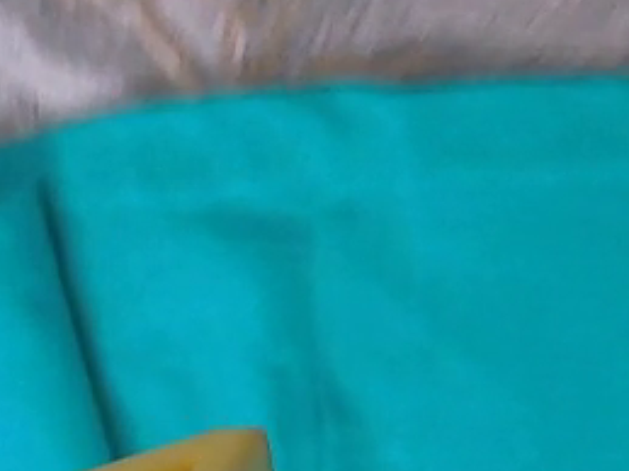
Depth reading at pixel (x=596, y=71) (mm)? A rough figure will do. 152 millimetres
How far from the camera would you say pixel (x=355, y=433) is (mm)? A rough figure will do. 176 millimetres
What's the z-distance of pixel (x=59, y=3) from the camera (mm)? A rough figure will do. 190 millimetres
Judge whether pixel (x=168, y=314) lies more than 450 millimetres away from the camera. Nope
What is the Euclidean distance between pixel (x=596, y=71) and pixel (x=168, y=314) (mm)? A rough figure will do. 91 millimetres
